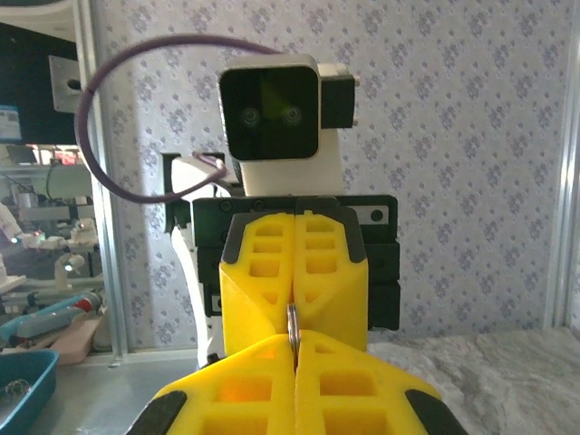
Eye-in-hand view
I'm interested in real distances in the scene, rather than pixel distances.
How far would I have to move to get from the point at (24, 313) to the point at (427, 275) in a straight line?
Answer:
114.7 cm
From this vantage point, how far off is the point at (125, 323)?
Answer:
75.6 cm
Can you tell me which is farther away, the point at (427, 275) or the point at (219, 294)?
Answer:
the point at (427, 275)
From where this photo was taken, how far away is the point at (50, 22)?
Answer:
76.8 cm
